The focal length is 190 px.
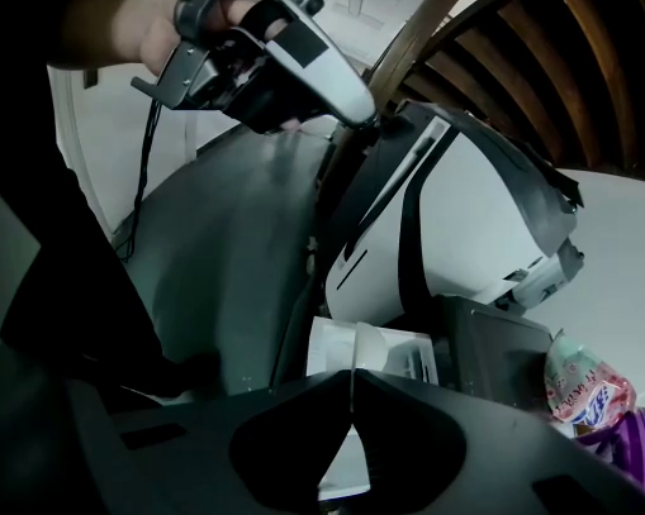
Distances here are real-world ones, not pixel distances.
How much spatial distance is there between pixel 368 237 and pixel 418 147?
309 mm

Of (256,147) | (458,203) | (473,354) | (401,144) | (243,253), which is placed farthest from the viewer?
(256,147)

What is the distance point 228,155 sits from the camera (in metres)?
1.726

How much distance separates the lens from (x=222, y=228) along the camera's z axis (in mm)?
1195

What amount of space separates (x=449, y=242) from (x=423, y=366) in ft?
0.991

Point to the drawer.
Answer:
(385, 349)

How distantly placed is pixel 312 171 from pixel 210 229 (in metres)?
1.266

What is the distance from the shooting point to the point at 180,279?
913 mm

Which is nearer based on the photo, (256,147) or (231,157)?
(231,157)

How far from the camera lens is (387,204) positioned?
0.542m

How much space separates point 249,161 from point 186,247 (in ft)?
3.731

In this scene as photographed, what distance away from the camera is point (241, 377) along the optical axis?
735 mm

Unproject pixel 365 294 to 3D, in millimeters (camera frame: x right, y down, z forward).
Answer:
(142, 122, 615)

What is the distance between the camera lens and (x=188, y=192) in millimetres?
1281

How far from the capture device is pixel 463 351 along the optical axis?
0.153 meters

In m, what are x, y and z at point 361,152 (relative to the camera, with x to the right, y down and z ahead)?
(0.243, -0.705, 1.183)

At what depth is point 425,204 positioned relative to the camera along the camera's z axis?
428mm

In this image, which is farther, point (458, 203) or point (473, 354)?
point (458, 203)
